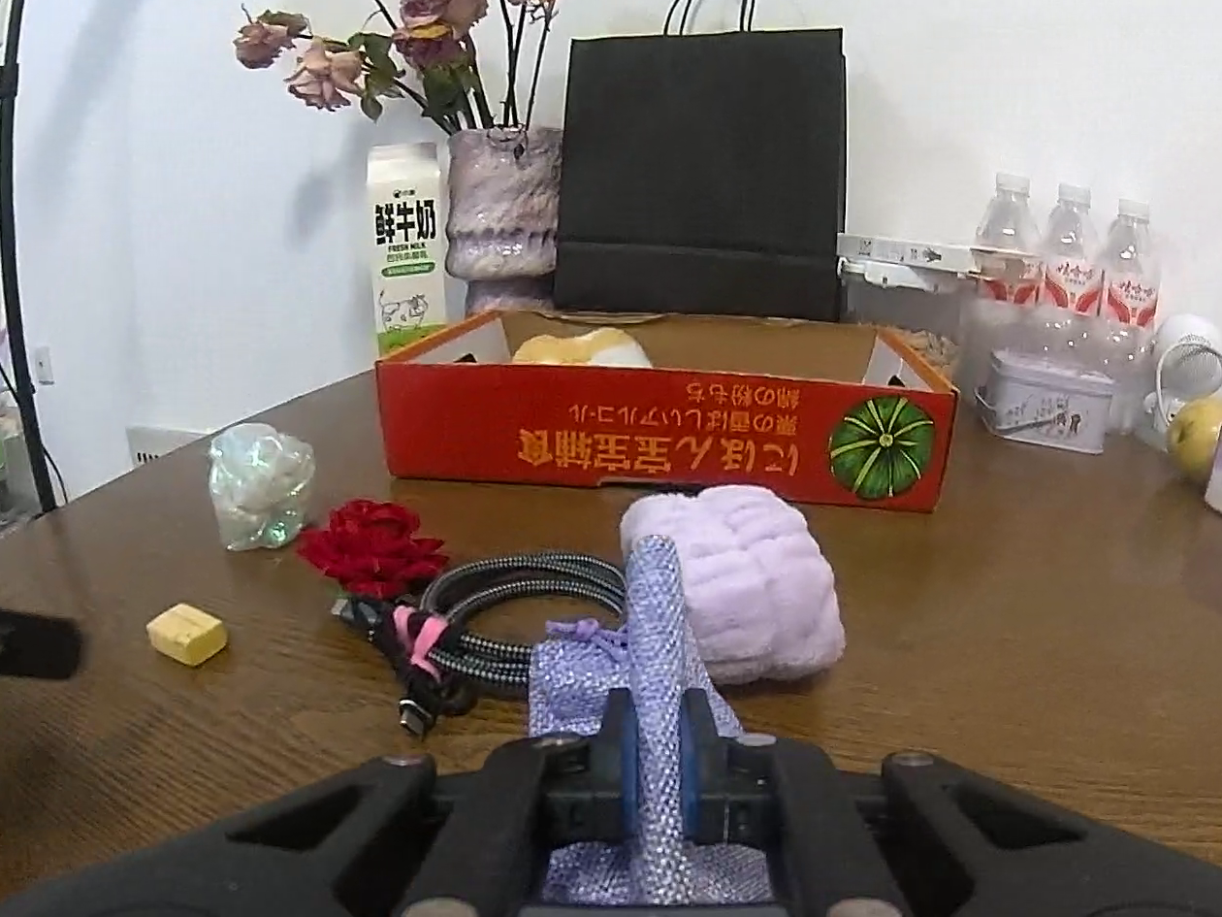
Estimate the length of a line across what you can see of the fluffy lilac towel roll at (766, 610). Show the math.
Physical span: about 7.3 cm
Opposite edges: (687, 495), (810, 674)
Span in the image = sqrt((810 - 687)^2 + (674 - 495)^2) = 217 px
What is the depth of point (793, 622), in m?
0.214
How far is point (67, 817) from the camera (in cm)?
15.7
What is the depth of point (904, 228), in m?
0.613
